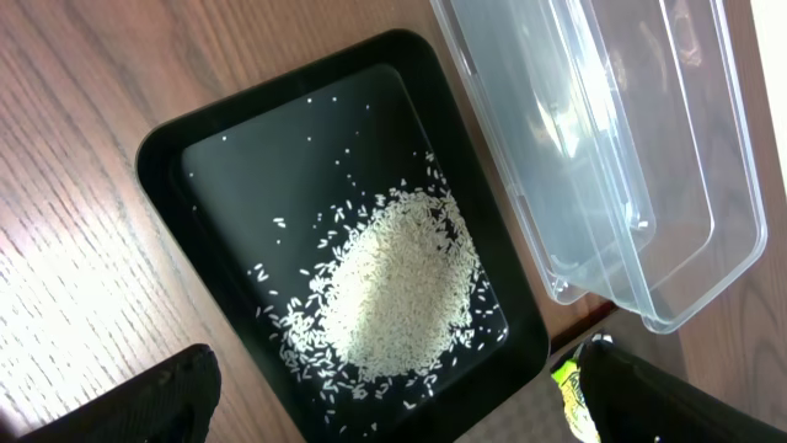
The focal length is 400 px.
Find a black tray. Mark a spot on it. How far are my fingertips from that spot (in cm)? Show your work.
Where the fingertips would meet: at (392, 364), depth: about 9.5 cm
Black tray: at (239, 167), depth: about 25.2 cm
Ahead = object depth - fingertip depth = 25.2 - 9.5 = 15.7 cm
Right of the fingertips: about -9.8 cm
Down from the fingertips: about -6.8 cm
Distance = sqrt(ahead^2 + right^2 + down^2) = sqrt(15.7^2 + (-9.8)^2 + (-6.8)^2) = 19.7 cm
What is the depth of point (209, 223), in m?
0.25
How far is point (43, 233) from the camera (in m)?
0.22
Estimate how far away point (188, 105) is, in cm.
23.9
